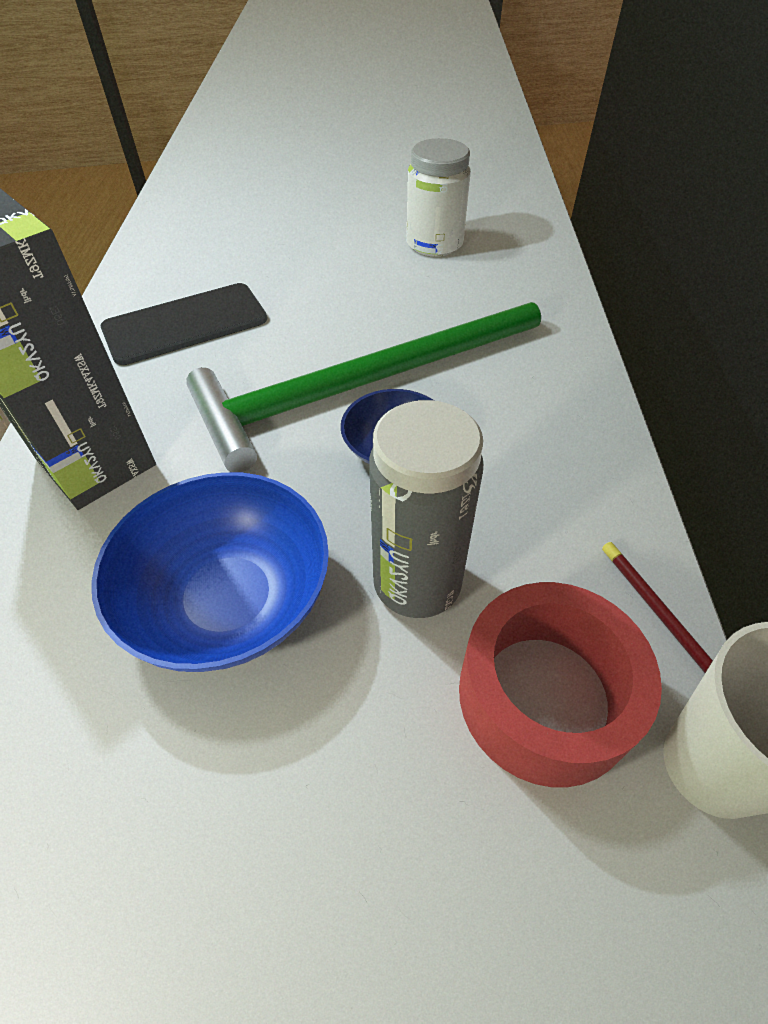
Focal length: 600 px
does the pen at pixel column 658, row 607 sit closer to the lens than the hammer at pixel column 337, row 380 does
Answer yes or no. yes
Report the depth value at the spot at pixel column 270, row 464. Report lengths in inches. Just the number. 19.4
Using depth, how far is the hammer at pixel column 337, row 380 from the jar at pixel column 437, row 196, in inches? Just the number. 10.2
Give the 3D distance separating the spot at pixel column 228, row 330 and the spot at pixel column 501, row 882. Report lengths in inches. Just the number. 20.3
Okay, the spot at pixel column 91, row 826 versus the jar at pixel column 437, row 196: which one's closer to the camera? spot at pixel column 91, row 826
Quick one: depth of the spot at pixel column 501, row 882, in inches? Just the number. 12.3
